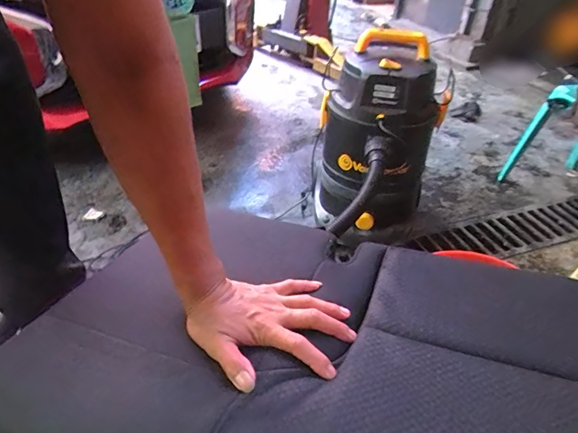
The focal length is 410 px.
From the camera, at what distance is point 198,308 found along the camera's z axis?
43.2 centimetres

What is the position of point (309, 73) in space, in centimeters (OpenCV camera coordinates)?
(14.1, -98.7, 281.3)

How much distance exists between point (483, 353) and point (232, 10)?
1.874 metres

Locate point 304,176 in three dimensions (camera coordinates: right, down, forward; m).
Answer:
(0.067, -0.176, 1.798)

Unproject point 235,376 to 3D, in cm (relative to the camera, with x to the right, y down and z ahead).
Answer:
(-4.9, 14.9, 37.9)

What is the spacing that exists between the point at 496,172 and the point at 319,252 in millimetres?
1527

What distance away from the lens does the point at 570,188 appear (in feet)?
5.546

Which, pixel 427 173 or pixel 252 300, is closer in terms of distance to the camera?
pixel 252 300

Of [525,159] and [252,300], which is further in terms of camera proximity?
[525,159]

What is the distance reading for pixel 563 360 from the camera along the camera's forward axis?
41.3 cm

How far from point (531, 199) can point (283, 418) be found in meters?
1.688

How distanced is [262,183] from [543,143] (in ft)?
4.575

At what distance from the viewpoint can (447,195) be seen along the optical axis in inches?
66.89

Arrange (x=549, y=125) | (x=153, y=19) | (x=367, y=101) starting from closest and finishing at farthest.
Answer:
(x=153, y=19)
(x=367, y=101)
(x=549, y=125)

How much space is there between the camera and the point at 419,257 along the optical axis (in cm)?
59.6

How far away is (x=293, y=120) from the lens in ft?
7.479

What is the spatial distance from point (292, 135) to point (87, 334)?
6.003 ft

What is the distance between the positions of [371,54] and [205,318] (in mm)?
931

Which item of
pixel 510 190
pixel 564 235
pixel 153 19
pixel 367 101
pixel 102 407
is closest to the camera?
pixel 153 19

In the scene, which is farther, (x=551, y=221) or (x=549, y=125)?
(x=549, y=125)

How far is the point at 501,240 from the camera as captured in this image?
1448 mm

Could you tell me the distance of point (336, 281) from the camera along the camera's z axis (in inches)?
21.59

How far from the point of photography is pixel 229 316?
42.8 centimetres
